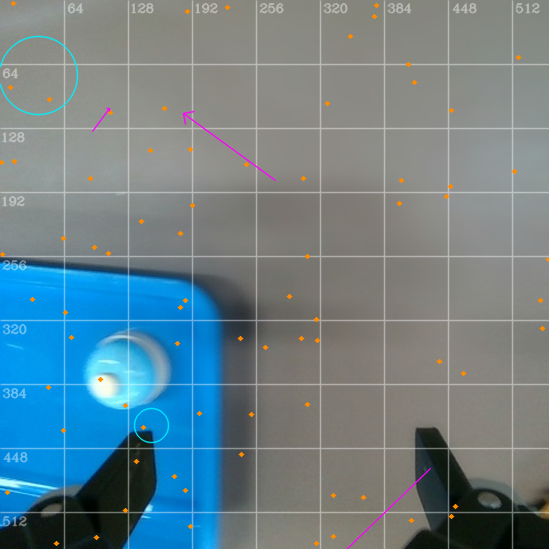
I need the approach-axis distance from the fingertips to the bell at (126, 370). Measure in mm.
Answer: 181 millimetres along the approach axis.
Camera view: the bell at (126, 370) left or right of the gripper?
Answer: The bell at (126, 370)? left.
